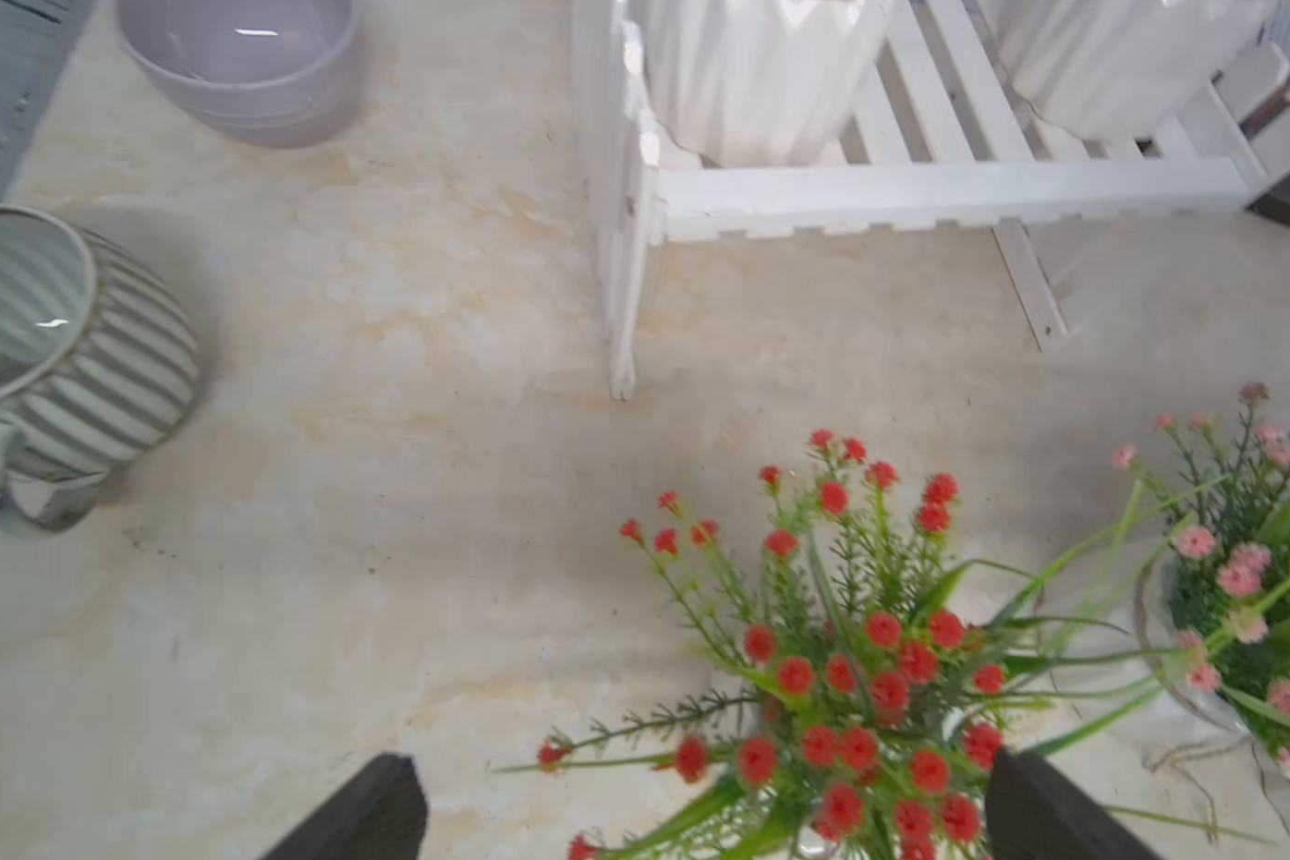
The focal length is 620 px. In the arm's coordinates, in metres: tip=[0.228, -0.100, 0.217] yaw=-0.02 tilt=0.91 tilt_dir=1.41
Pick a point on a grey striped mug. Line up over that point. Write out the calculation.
Grey striped mug: pixel (6, 333)
Spot straight below the gripper: (603, 735)
Gap right in the image ≈ -0.274 m
Gap up in the image ≈ 0.153 m
Image right, in the arm's axes = (cos(yaw), sin(yaw)) = (cos(-0.02), sin(-0.02)) = (1.000, -0.020)
Image up, in the arm's axes = (-sin(yaw), cos(yaw)) = (0.020, 1.000)
Move = gap right × image right + gap up × image up = -0.274 × (1.000, -0.020) + 0.153 × (0.020, 1.000) = (-0.271, 0.158) m
New position = tip + move = (0.228, -0.100) + (-0.271, 0.158) = (-0.043, 0.058) m
Length of the move = √((-0.271)² + 0.158²) = 0.314 m
Already lined up (within 0.02 m)? 0.314 ≥ 0.02, so no
